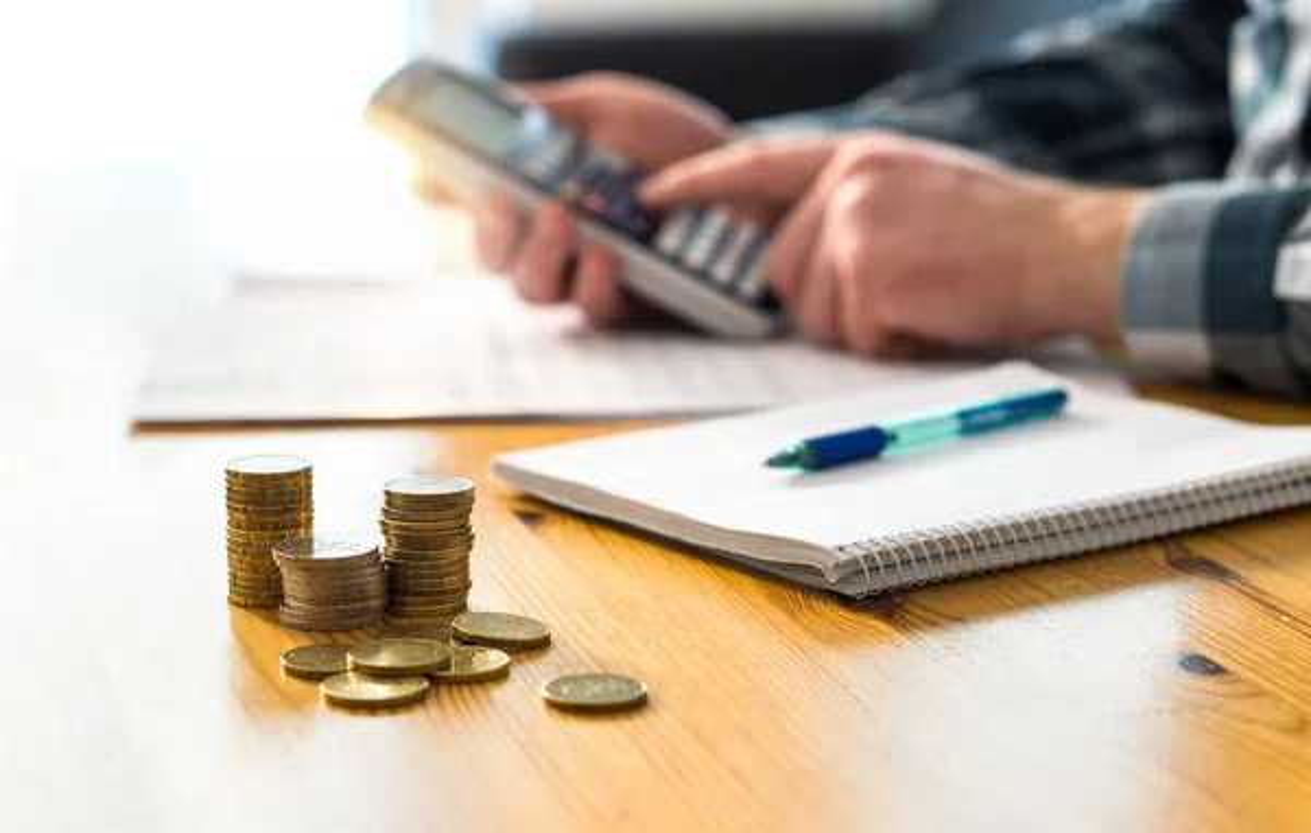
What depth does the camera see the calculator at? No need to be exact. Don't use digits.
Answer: One hundred eleven centimetres.
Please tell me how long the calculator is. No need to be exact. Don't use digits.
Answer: Seventeen centimetres.
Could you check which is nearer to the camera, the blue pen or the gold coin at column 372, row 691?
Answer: The gold coin.
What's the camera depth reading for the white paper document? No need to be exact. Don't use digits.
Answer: One hundred three centimetres.
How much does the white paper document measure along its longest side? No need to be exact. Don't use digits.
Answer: Twenty-eight centimetres.
